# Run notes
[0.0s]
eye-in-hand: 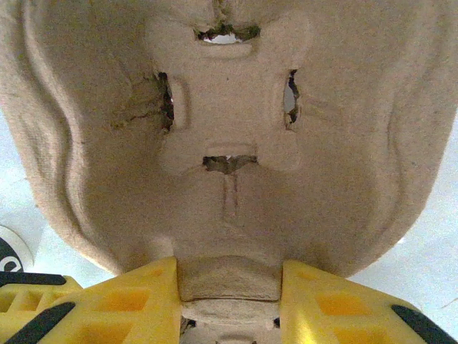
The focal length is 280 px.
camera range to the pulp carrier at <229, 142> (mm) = 106
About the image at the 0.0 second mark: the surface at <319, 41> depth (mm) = 77
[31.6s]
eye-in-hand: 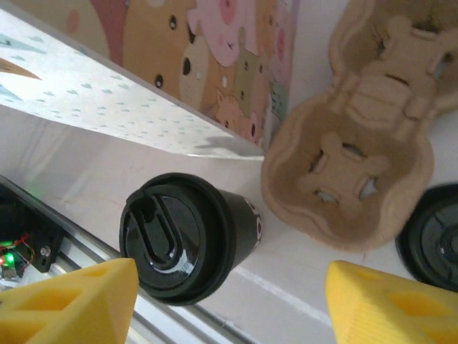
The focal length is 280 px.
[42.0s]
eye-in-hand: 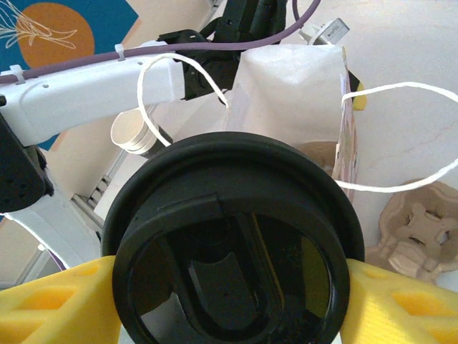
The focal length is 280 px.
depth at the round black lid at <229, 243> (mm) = 78
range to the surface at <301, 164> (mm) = 84
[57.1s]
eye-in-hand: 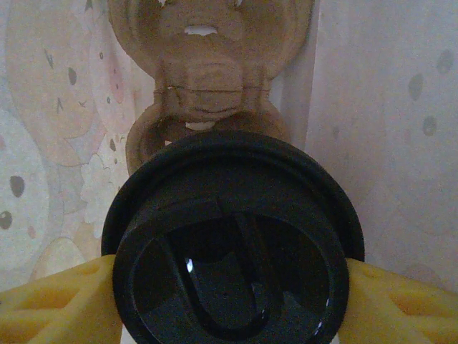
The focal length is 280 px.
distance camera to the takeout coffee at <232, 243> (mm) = 75
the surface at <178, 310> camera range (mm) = 80
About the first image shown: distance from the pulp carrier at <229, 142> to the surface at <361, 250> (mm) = 57
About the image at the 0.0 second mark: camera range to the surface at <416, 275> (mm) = 152
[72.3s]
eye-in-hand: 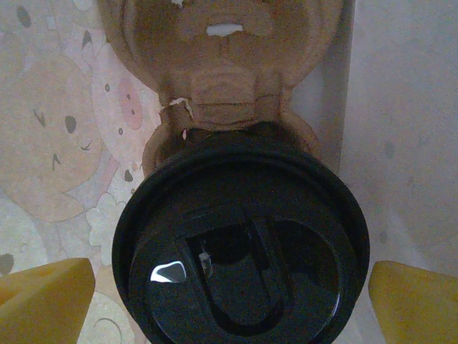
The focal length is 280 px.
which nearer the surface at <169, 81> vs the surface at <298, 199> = surface at <298, 199>
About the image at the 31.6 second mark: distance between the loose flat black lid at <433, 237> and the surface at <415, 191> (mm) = 52
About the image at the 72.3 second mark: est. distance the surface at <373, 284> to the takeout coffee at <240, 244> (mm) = 51
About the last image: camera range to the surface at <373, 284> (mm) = 93
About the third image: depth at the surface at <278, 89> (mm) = 343
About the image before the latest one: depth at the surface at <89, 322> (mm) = 67
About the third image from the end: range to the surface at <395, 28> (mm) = 538
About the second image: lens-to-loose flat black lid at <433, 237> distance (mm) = 203
